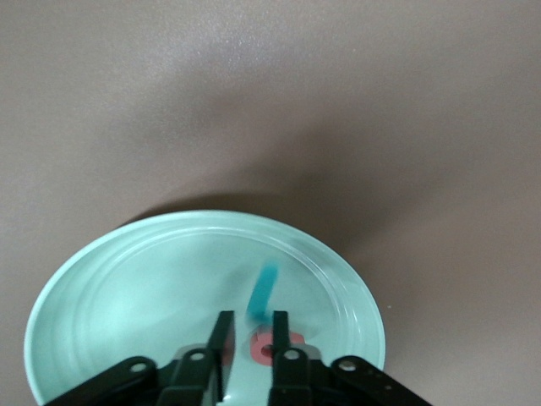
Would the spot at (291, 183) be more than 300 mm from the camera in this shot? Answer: No.
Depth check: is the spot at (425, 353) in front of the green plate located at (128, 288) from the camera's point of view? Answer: No.
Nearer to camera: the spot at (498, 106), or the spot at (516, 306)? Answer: The spot at (498, 106).
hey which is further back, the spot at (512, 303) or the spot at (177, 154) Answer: The spot at (512, 303).
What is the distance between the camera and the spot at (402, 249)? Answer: Approximately 197 mm.
